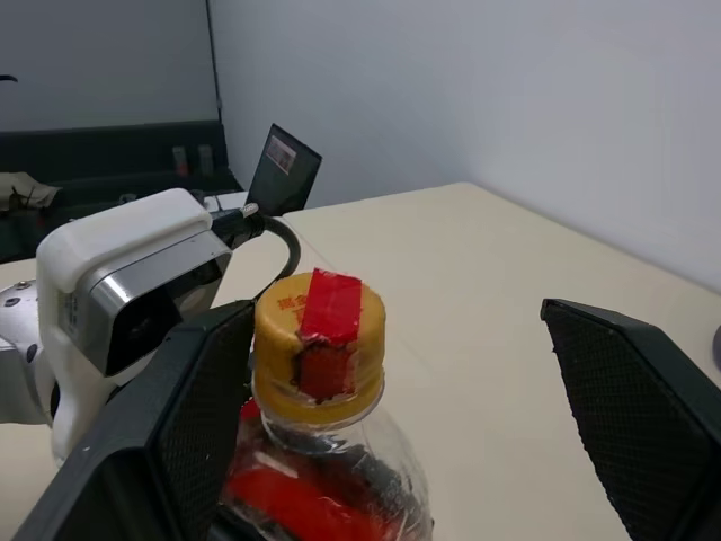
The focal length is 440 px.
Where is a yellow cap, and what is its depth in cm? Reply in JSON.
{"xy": [282, 349], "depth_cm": 8.8}
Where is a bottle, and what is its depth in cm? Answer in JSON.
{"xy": [336, 495], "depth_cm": 11.1}
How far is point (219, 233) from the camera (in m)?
0.147
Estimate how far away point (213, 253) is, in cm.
13.0
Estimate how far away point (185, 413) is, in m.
0.064
